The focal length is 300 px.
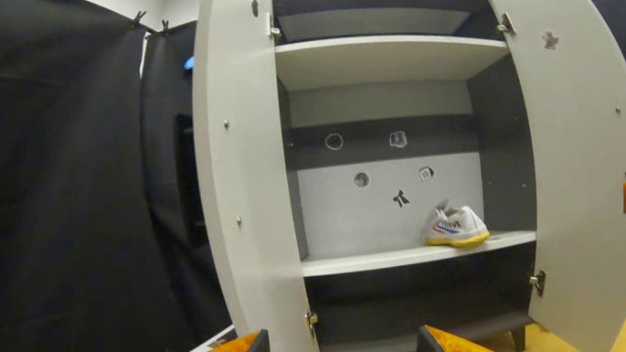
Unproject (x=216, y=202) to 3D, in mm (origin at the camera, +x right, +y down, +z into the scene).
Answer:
(-75, 22, 216)

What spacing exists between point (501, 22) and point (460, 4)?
0.117 m

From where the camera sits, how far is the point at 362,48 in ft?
1.588

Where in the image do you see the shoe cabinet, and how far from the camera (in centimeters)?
(388, 56), 53.0 centimeters

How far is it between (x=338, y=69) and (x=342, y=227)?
42.7 cm

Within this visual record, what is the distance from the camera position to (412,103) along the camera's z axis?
2.346 feet

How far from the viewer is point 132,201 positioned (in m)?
0.832

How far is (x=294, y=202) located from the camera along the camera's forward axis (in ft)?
2.012

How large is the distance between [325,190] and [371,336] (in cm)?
40.3

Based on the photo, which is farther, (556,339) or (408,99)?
(408,99)

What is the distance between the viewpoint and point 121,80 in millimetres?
822

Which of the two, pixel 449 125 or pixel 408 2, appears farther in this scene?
pixel 449 125

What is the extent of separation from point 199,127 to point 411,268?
2.077 feet

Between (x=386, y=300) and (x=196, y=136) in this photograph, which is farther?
(x=386, y=300)

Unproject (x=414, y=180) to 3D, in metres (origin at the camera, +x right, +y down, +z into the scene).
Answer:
(0.256, 0.010, 0.708)

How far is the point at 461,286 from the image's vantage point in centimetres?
60.2

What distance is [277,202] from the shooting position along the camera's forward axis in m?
0.389

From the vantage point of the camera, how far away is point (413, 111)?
0.714 metres
